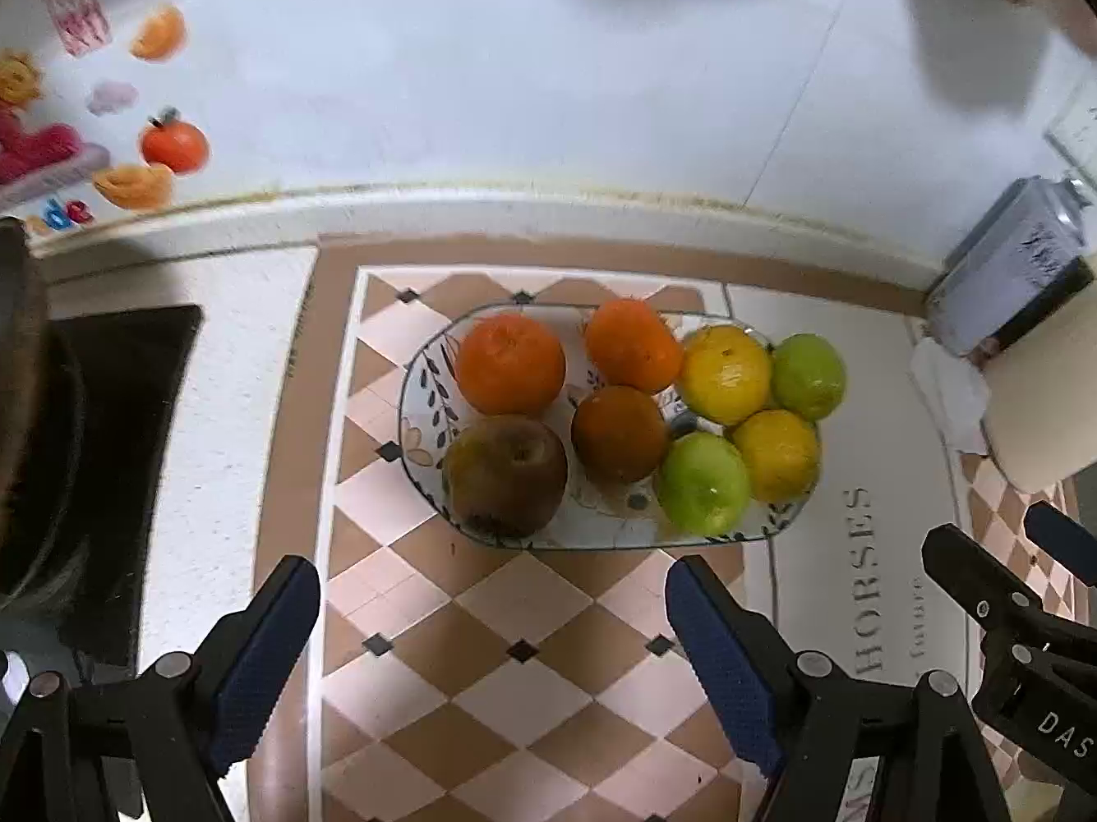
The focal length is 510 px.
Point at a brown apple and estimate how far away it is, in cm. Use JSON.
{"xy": [505, 476], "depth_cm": 24.1}
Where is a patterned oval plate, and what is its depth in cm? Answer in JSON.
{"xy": [426, 374], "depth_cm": 31.0}
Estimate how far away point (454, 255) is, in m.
0.38
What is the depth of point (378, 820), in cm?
22.6
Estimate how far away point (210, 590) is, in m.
0.28
